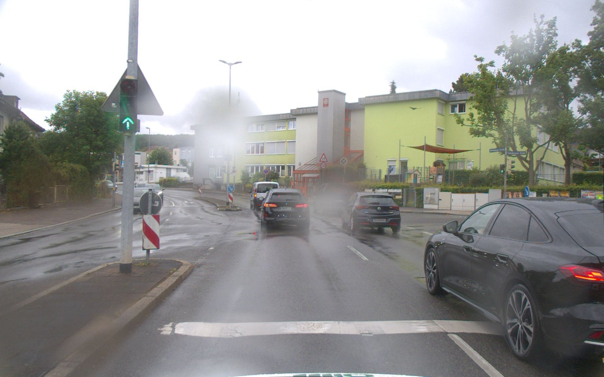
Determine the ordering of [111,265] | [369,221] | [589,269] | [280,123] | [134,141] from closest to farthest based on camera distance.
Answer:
[589,269]
[134,141]
[111,265]
[369,221]
[280,123]

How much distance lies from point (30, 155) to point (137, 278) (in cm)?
2416

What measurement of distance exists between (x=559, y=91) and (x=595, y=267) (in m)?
41.4

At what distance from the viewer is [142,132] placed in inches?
332

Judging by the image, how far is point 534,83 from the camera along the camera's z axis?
3532 centimetres

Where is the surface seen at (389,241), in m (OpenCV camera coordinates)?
(2.42, 1.56, 14.84)

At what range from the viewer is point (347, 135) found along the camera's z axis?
205 feet

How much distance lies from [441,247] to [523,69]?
31238mm

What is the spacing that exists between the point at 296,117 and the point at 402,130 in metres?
17.1

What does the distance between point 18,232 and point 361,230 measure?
39.3 ft

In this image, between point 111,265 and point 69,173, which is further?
point 69,173

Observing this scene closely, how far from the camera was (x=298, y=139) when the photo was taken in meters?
67.8

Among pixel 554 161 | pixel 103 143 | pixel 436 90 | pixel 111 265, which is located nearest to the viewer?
pixel 111 265

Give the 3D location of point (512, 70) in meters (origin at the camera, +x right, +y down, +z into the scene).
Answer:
(13.95, -7.45, 34.45)

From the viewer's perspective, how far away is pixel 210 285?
7995 millimetres

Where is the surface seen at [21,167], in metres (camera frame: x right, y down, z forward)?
(-15.81, -0.93, 28.14)

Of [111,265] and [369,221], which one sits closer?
[111,265]

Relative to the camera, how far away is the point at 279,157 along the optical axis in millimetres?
73228

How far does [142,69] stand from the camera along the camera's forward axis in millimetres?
8425

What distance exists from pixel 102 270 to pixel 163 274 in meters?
1.03

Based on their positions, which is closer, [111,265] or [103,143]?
[111,265]

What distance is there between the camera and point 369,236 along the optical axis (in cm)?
1774

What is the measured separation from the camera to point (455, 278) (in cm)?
656
